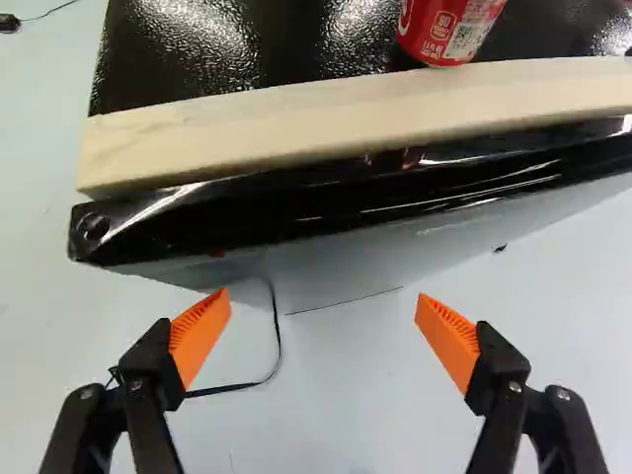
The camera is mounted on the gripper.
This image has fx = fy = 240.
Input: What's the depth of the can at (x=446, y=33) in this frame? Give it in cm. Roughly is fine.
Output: 13
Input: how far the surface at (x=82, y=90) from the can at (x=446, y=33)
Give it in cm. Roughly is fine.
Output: 176
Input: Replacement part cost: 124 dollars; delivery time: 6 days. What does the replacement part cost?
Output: 124 dollars
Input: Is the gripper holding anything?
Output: No, there is nothing between its fingers.
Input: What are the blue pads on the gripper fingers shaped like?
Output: They're orange, and look like slanted blocks.
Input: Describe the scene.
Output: A gripper with two orange-padded fingers points toward a shiny black surface edged with a pale wooden strip. A red can stands on the black surface near the top of the view. Below is a pale floor or surface with a thin dark cable on it.
